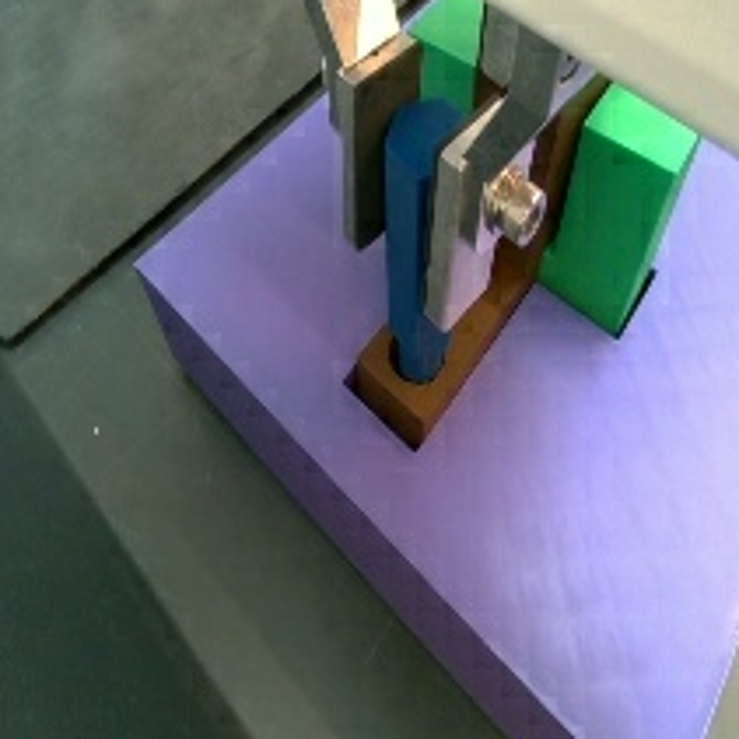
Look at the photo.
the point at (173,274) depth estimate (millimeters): 224
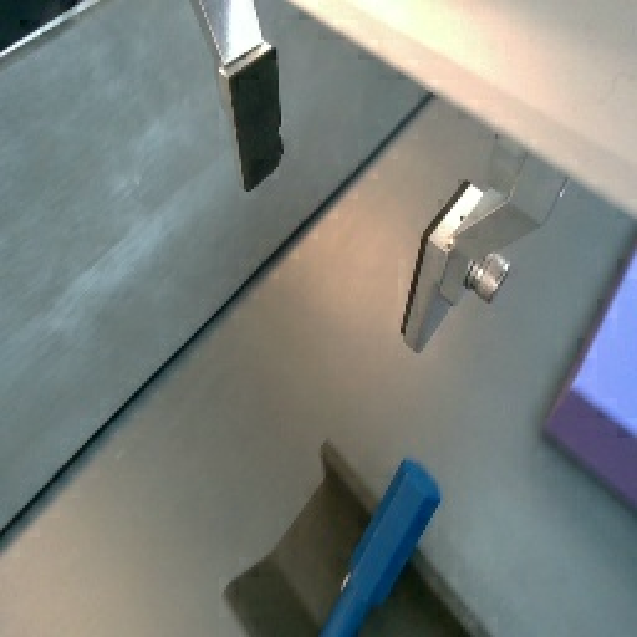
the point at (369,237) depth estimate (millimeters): 369
